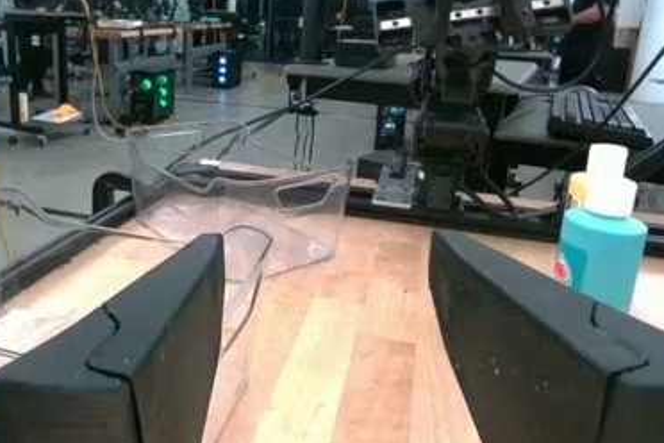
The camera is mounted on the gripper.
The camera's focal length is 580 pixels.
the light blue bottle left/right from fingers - right by 203 millimeters
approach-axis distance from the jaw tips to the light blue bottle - 231 millimeters
